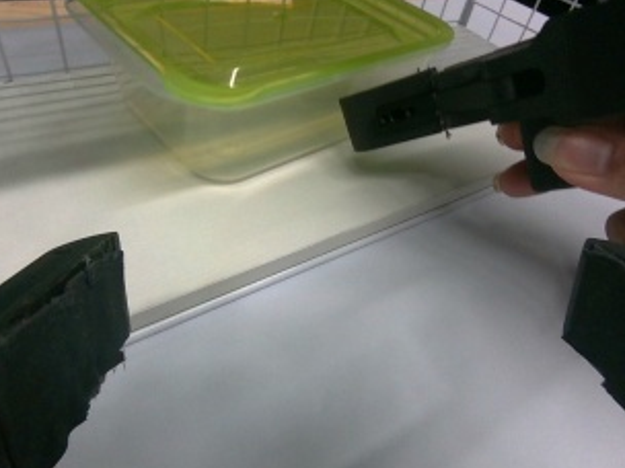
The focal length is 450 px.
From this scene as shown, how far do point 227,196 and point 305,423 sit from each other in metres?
0.09

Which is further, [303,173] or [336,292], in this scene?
[303,173]

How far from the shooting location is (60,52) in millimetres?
254

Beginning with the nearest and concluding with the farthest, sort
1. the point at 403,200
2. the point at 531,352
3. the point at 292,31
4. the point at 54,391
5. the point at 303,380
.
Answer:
the point at 54,391, the point at 303,380, the point at 531,352, the point at 403,200, the point at 292,31

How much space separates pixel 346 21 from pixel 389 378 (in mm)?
196

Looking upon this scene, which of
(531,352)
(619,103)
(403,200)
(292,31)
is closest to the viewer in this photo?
(619,103)

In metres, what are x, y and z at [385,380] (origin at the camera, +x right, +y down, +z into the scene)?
(0.025, 0.051, 0.155)

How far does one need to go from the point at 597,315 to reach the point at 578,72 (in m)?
0.07

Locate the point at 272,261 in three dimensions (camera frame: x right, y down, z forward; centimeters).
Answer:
(-1.5, 1.0, 16.7)

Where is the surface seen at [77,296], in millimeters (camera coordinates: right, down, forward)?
(-36, 10, 67)

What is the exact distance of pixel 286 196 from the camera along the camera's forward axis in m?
0.19

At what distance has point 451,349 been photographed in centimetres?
16.9

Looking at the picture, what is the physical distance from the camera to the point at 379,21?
0.759ft

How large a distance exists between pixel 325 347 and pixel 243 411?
1.45 inches

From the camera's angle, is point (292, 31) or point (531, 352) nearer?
point (531, 352)

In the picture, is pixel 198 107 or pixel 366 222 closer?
pixel 198 107

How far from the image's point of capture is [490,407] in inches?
6.09

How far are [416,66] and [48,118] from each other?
0.17m

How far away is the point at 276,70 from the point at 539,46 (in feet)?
0.29

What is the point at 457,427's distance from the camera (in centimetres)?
14.7

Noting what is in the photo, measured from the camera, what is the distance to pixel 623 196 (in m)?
0.14

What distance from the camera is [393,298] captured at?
18.1 centimetres

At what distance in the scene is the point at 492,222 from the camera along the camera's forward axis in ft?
0.74
